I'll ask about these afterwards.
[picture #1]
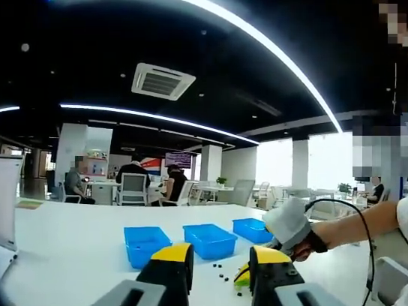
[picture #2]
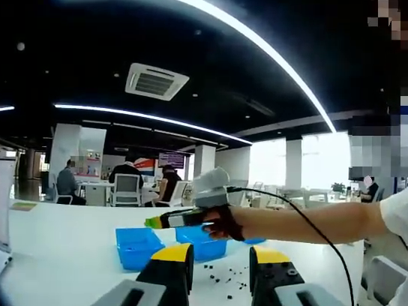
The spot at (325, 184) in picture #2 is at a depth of 3.35 m.
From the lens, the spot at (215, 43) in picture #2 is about 1.77 m away.
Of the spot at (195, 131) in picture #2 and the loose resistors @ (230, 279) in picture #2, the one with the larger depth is the spot at (195, 131) in picture #2.
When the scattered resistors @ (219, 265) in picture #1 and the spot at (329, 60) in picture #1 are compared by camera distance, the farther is the spot at (329, 60) in picture #1.
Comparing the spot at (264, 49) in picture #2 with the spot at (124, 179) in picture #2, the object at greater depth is the spot at (124, 179) in picture #2.
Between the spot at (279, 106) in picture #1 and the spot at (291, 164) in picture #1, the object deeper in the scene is the spot at (291, 164) in picture #1.
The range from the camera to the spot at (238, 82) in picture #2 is 2.61 m.
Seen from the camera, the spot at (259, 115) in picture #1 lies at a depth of 3.83 m.
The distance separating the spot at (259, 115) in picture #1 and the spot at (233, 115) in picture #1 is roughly 0.66 m.
